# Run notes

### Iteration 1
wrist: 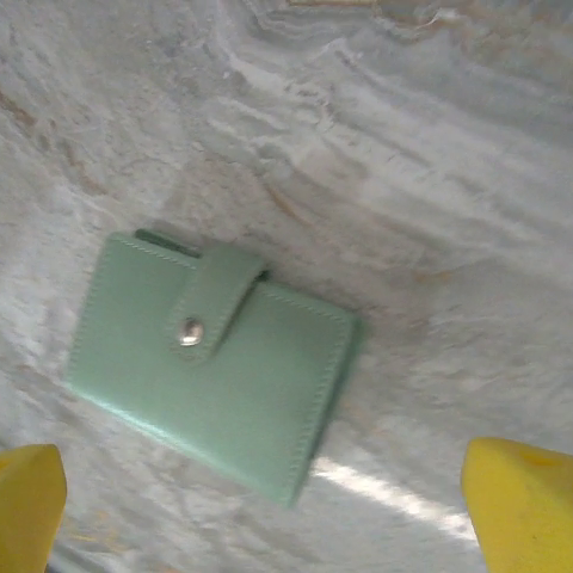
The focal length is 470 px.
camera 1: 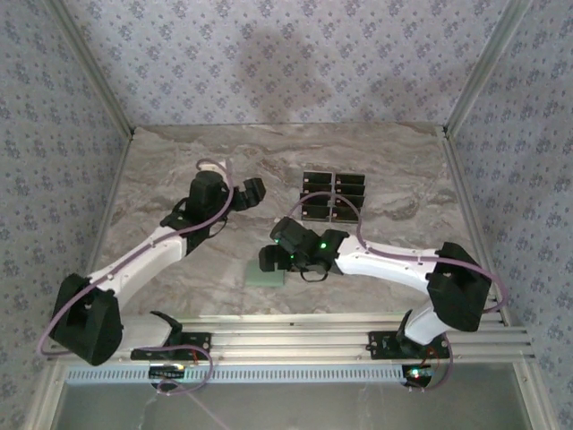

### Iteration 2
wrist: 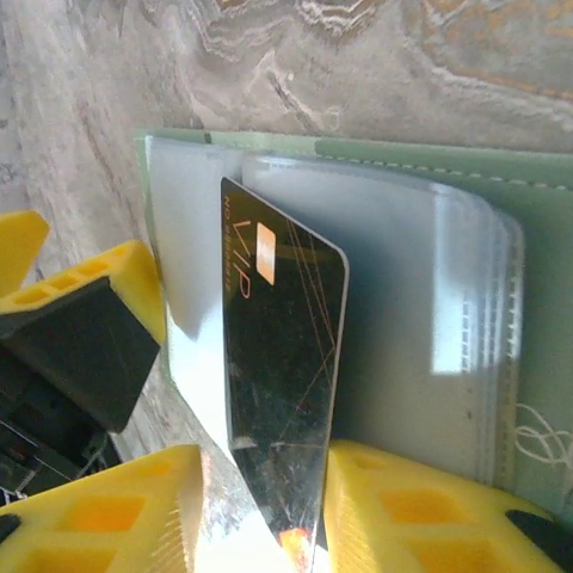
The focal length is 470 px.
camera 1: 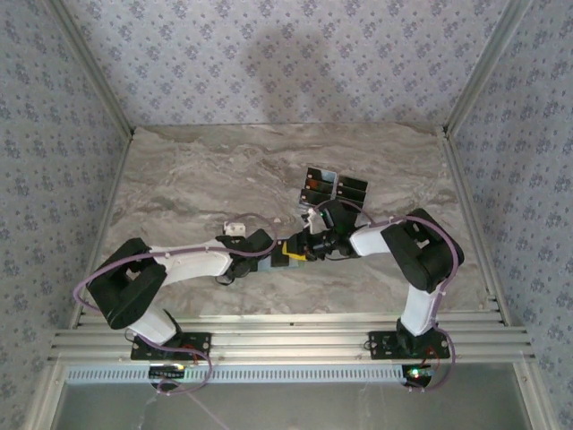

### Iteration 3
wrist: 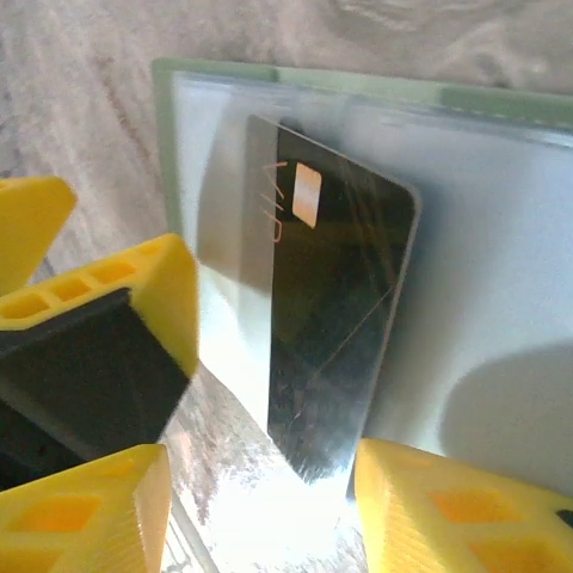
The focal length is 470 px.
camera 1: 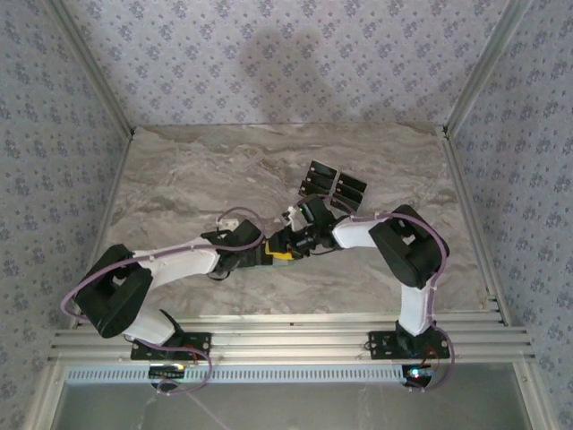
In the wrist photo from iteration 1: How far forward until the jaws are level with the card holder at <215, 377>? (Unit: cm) The card holder at <215, 377> is 7.2 centimetres ahead.
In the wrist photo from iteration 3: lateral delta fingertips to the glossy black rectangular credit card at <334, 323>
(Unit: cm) 1.7 centimetres right.
